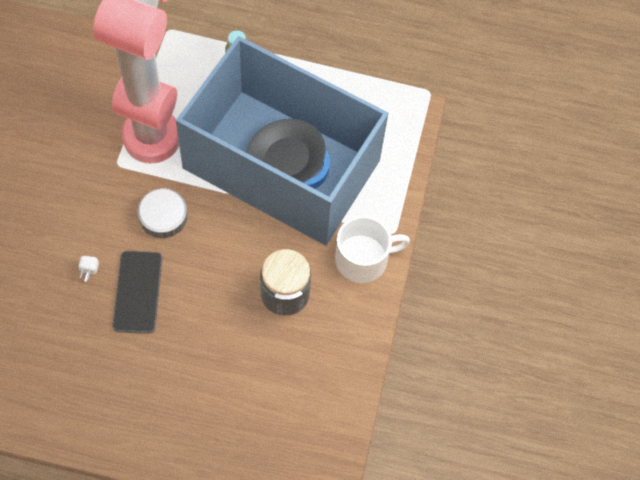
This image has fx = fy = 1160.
Check whether the distance from the camera to the plug near <88, 266> exceeds 1 meter. Answer yes or no.
yes
Could you tell me how far apart the plate near <290, 148> and the mug near <365, 248> really are? (in metres) A rough figure will do.
It's about 0.2 meters.
Camera-to-plate near <290, 148> range? (in metres) A rough figure will do.
The plate near <290, 148> sits about 2.1 meters away.
Hey, which is nearer the camera, the surface at <515, 19> or the mug near <365, 248>?
The mug near <365, 248> is the nearer one.
Depth of the surface at <293, 297> from the viewer? (in metres) A rough figure will do.
Close to 1.9 meters.
If I'm looking through this camera, how far away is the can near <162, 213>? (in metres) A rough figure will do.
Depth: 2.0 meters.
Between the surface at <629, 234> and the surface at <264, 107>, which is nearer the lens?
The surface at <264, 107> is in front.
